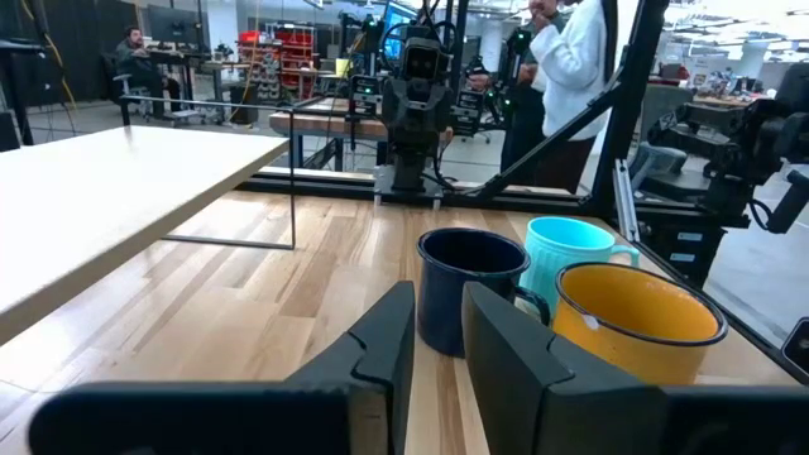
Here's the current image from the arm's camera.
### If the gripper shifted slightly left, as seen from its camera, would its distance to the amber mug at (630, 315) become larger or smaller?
larger

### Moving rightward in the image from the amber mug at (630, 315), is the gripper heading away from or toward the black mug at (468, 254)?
away from

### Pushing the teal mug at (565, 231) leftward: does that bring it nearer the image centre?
yes

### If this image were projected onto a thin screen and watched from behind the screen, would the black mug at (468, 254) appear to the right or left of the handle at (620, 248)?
right

